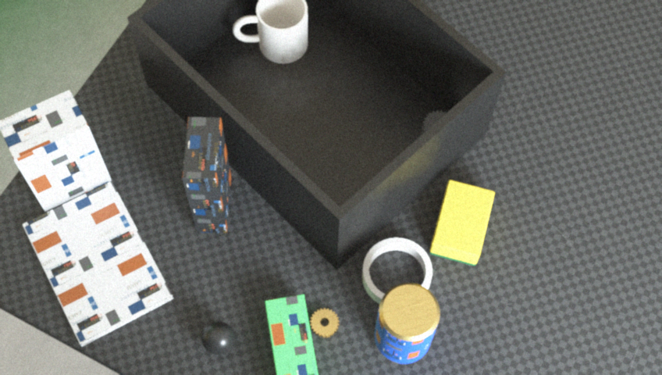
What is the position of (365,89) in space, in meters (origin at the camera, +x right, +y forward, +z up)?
(0.051, 1.454, 0.144)

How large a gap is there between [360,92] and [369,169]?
0.127 metres

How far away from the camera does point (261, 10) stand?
143.6 centimetres

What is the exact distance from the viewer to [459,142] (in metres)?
1.346

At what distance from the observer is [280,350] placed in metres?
1.250

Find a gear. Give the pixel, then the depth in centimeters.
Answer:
[328, 317], 129.8 centimeters

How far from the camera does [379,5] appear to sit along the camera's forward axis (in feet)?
4.558

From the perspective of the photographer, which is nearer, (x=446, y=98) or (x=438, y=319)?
(x=438, y=319)

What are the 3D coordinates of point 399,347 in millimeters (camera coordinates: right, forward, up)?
(84, 1215, -196)

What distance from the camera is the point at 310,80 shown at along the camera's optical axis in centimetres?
145.9

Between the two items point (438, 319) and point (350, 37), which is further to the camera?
point (350, 37)

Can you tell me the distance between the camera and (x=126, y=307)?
1298 millimetres

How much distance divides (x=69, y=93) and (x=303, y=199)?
1.082ft

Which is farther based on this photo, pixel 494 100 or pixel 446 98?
pixel 446 98

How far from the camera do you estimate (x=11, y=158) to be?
207.7 centimetres

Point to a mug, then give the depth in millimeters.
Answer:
[275,39], 1416 millimeters

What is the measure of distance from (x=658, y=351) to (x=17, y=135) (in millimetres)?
867

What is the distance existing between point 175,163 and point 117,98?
140 mm

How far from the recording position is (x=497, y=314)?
1313mm
